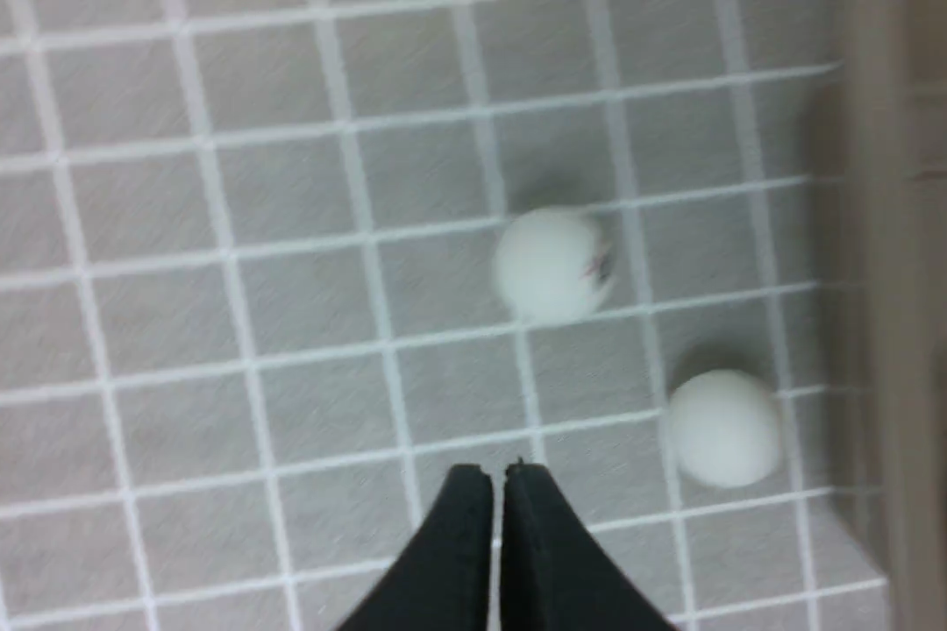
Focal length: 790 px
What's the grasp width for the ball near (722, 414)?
Just about 0.035 metres.
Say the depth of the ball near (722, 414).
About 0.255 metres from the camera.
